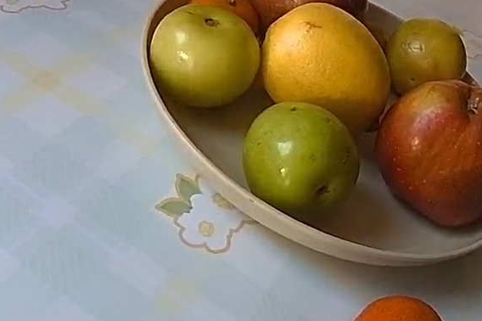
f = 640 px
Query: Would a 75 mm slot accommodate the green apple at (203, 48) widthwise?
[A] No [B] Yes
Result: [B]
Query: From this vantage point, how far off is the green apple at (203, 48)?
[A] 169 mm [B] 258 mm
Result: [B]
